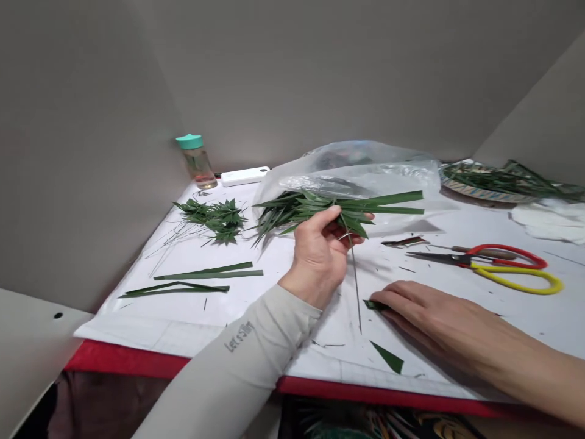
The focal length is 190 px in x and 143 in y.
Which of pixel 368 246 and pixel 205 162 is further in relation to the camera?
pixel 205 162

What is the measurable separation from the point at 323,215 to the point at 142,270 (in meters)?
0.313

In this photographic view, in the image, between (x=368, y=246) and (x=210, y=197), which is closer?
(x=368, y=246)

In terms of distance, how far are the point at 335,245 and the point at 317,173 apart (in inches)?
7.18

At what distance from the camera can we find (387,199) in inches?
9.23

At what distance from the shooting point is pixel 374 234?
0.376 m

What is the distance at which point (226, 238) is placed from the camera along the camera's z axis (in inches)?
13.44

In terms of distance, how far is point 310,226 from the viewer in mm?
209

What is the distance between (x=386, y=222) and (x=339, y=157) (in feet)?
0.651

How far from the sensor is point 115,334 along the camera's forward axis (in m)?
0.194

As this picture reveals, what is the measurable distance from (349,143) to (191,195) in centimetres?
42.8

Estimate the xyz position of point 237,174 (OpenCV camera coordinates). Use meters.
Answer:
(-0.165, -0.177, 0.544)

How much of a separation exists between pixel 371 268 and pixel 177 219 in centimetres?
38.6

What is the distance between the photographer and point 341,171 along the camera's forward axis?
0.388 meters

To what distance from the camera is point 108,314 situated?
0.712 feet

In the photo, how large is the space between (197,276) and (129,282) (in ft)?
0.355

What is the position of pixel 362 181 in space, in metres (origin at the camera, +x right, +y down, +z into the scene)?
(0.110, -0.083, 0.348)

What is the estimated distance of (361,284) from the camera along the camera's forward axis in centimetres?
29.8

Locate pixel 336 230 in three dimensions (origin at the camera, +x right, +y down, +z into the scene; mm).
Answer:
(53, 19, 267)

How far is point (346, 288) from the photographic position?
0.290 m
